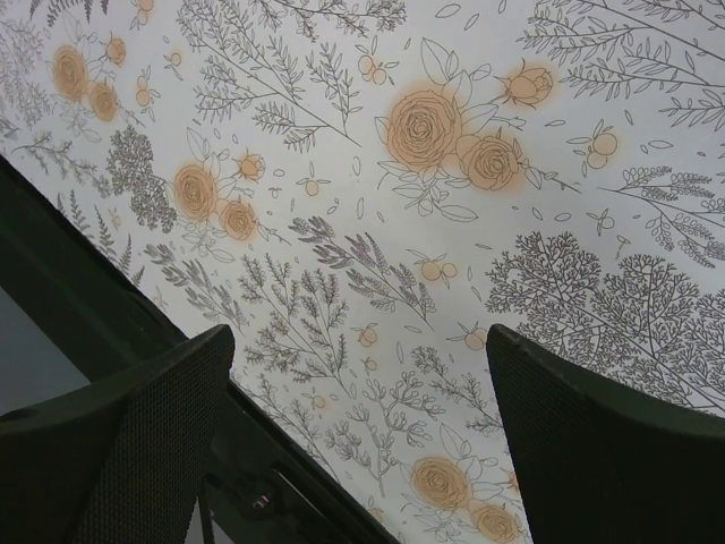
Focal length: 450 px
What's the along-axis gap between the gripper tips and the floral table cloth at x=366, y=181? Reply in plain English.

The along-axis distance from the fingertips to the floral table cloth at x=366, y=181 works out to 0.128 m.

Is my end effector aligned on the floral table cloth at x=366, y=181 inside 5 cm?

yes

